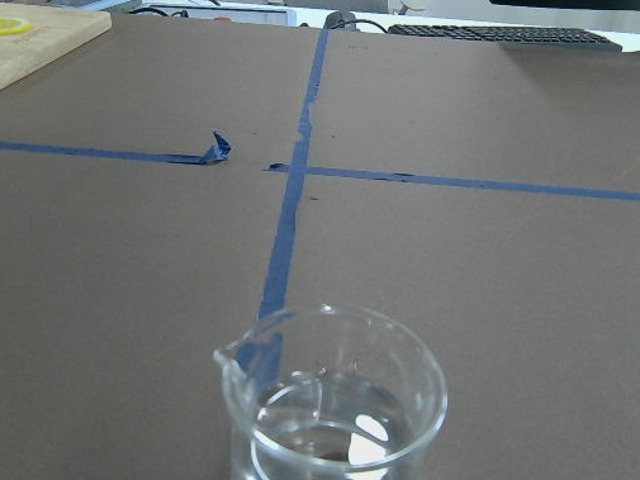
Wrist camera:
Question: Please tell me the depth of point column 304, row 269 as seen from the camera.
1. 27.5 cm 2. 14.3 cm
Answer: 1

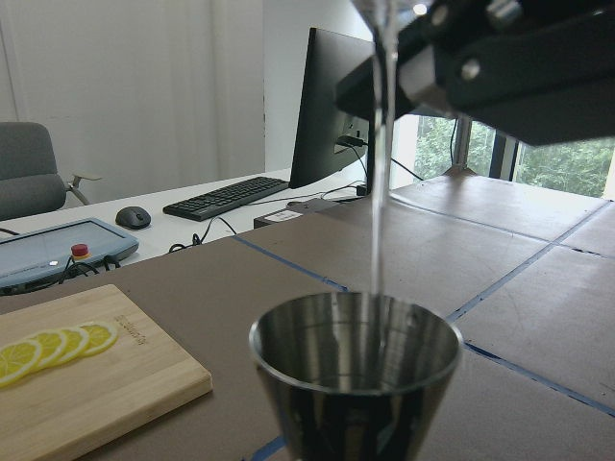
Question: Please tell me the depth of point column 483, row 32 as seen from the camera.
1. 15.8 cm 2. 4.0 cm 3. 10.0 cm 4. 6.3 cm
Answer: 3

